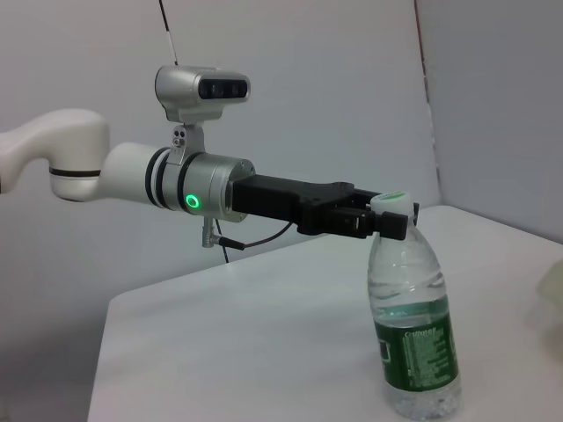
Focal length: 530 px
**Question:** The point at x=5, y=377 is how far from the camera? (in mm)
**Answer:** Along the camera's viewing axis, the point at x=5, y=377 is 839 millimetres out.

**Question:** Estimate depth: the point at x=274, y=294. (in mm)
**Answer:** The estimated depth of the point at x=274, y=294 from the camera is 722 millimetres.

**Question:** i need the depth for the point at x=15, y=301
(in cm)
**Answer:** The point at x=15, y=301 is at a depth of 81.0 centimetres.

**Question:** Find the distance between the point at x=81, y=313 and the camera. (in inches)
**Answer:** The depth of the point at x=81, y=313 is 33.2 inches.

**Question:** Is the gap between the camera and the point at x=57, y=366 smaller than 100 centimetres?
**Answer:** yes

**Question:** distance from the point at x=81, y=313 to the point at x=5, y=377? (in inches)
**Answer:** The distance from the point at x=81, y=313 to the point at x=5, y=377 is 6.0 inches.

